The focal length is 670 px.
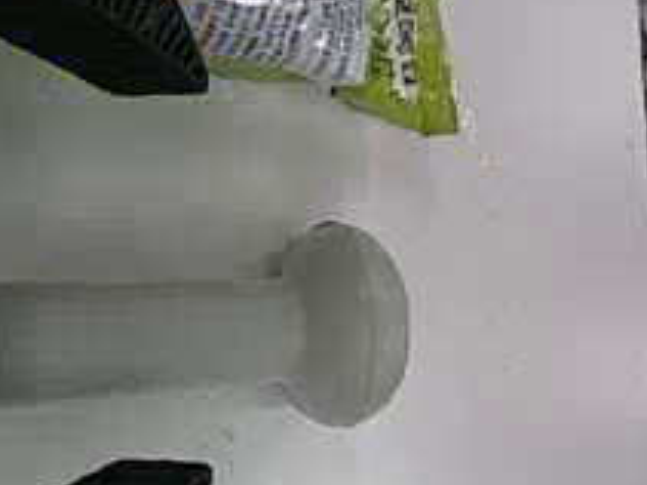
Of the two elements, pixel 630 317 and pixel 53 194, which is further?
pixel 630 317

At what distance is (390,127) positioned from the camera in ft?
1.03

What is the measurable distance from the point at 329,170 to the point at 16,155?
11.7 cm

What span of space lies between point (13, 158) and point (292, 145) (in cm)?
10.0

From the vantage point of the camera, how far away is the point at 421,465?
0.31 meters

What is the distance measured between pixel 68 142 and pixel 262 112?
7.3cm

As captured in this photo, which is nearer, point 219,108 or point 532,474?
point 219,108

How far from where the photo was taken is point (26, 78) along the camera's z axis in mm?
218

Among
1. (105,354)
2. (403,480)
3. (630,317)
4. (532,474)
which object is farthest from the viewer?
(630,317)

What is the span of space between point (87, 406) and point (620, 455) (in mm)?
361

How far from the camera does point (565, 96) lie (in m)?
0.42

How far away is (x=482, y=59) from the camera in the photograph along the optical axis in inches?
14.33

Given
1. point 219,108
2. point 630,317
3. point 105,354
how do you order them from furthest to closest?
point 630,317 > point 219,108 > point 105,354

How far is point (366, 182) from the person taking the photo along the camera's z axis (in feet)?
0.98

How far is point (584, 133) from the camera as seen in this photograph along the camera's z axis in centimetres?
42.7

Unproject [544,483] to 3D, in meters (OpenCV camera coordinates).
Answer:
(0.128, 0.141, 0.368)

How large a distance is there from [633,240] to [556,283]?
112 millimetres

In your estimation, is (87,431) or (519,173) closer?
(87,431)

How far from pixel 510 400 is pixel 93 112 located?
0.25 meters

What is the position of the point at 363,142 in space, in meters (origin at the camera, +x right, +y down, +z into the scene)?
(0.019, -0.044, 0.301)

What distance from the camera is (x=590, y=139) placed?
432 millimetres

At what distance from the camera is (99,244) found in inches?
8.91

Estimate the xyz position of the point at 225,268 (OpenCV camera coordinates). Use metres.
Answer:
(-0.034, 0.010, 0.254)
